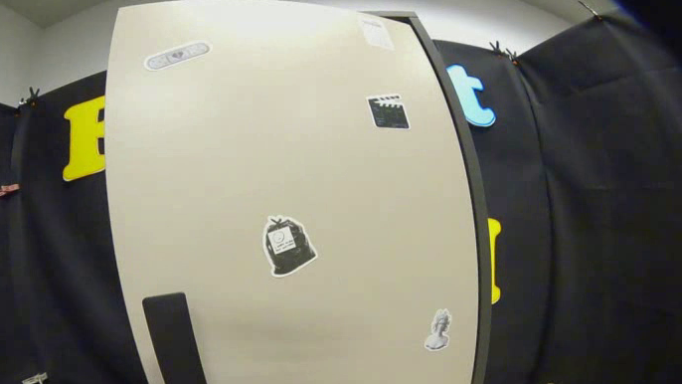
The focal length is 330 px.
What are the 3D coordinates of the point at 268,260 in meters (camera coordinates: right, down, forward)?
(-0.057, 0.062, 0.250)

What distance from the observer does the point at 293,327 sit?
243mm

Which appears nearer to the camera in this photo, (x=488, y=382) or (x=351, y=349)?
(x=351, y=349)

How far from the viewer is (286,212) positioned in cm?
26.3

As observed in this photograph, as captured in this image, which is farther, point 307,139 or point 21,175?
point 21,175

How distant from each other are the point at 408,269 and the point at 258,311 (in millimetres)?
138

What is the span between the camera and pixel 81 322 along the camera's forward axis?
598 mm

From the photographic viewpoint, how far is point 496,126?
0.930 meters

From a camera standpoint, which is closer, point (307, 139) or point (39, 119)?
point (307, 139)

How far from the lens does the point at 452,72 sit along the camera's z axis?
94.7 centimetres

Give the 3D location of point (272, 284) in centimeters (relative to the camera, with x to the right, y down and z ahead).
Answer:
(-5.4, 8.4, 24.7)

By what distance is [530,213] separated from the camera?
89.6 centimetres

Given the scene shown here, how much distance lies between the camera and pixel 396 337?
10.52 inches

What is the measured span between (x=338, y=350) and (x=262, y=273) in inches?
4.07

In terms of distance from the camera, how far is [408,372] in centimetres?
26.4

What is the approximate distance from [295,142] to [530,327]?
3.337 ft

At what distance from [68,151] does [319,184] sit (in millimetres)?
923

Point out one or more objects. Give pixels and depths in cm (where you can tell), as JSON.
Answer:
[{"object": "shoe cabinet", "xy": [288, 263], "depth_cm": 25.4}, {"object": "dark vertical handle", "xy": [182, 362]}]
